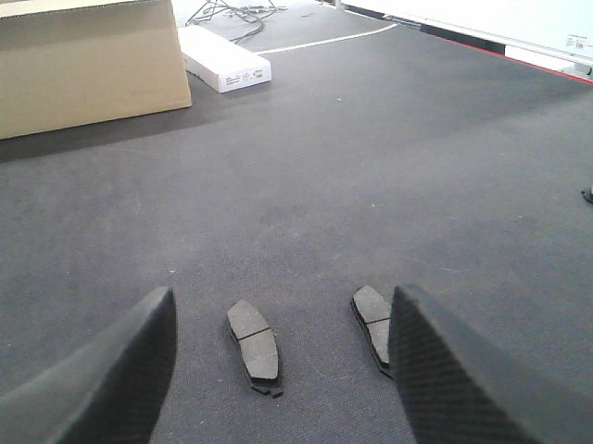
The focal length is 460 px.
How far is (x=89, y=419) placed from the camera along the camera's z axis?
7.3cm

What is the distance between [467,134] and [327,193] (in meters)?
0.30

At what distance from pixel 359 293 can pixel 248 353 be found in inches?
5.08

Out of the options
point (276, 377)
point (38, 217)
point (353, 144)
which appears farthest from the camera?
point (353, 144)

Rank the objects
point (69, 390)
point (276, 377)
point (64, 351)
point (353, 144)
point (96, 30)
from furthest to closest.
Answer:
point (96, 30) → point (353, 144) → point (64, 351) → point (276, 377) → point (69, 390)

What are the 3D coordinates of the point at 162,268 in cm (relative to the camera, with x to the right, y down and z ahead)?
(-14.8, 8.0, 55.1)

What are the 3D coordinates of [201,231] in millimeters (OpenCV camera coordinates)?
(-112, 40, 608)

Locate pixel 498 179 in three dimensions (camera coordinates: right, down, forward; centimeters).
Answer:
(30.4, -3.1, 65.8)

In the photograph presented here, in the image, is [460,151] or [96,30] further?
[96,30]

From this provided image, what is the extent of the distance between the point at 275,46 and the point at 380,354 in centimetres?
119.7

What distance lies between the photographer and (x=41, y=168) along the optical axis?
0.81m

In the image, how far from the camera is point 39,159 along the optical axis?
0.85 m

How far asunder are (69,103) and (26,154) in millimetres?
135

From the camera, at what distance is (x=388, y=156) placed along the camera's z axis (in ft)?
2.44

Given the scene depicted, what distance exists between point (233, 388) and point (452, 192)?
403 millimetres

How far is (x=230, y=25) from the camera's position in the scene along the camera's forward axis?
175.0 centimetres

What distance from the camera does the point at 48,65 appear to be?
885 millimetres

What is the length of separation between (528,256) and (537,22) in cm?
80.5

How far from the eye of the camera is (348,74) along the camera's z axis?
113.3cm

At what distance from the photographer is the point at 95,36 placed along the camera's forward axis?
34.80 inches

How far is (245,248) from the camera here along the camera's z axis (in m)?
0.57

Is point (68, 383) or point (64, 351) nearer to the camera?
point (68, 383)

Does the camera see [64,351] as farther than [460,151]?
No
